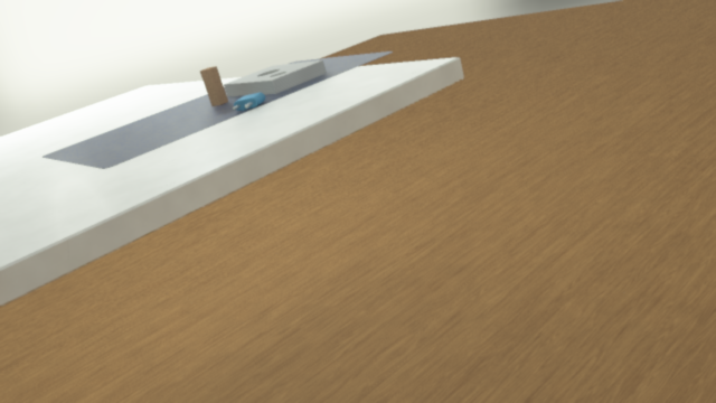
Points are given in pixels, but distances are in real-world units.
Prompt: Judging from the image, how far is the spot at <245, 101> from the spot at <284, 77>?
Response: 0.094 meters

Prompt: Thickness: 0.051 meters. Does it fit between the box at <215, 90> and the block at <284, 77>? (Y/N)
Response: N

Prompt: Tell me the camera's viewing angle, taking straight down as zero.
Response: 71 degrees

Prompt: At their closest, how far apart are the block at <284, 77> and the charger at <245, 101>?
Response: 0.041 meters

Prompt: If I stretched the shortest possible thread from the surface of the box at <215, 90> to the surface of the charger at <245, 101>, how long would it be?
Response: 0.076 meters

